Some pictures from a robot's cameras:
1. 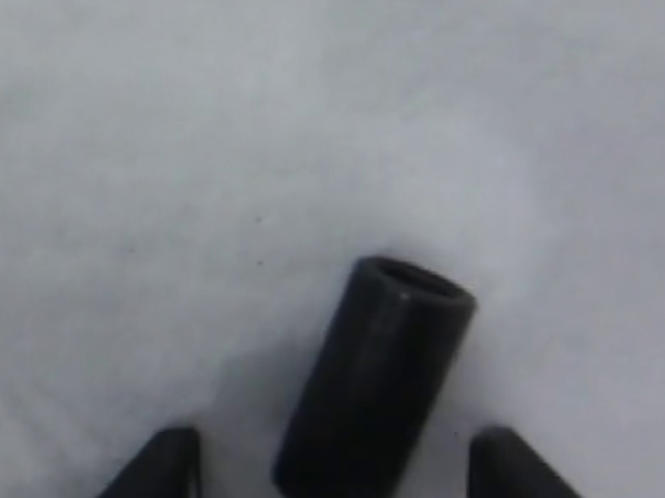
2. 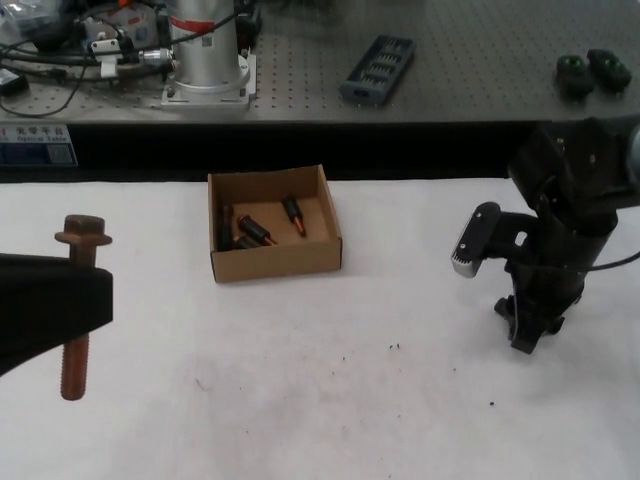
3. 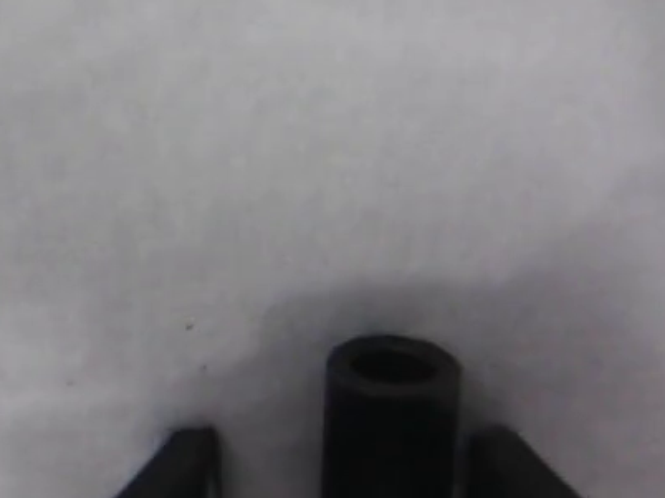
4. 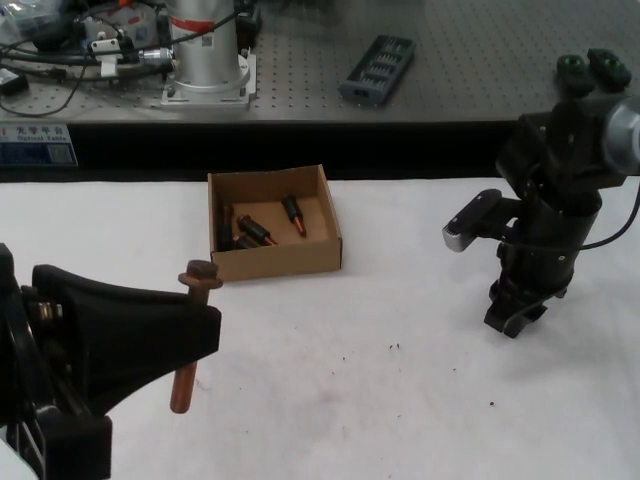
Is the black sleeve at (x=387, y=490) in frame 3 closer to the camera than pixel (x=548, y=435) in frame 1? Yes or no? Yes
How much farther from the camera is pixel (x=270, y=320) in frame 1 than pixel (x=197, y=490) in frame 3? 0.023 meters
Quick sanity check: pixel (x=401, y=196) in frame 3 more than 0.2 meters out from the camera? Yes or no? No
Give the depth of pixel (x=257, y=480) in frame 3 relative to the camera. Approx. 0.129 meters
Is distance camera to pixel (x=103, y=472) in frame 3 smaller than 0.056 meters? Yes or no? No
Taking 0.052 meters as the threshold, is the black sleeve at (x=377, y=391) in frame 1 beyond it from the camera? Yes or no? Yes
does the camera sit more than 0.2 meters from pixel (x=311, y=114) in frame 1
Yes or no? No
